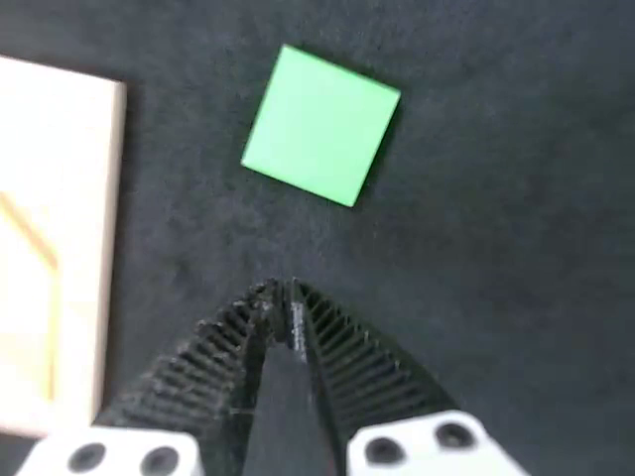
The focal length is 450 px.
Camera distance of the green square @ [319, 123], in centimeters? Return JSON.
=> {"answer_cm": 13.2}
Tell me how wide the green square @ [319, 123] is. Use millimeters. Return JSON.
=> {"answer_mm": 37}
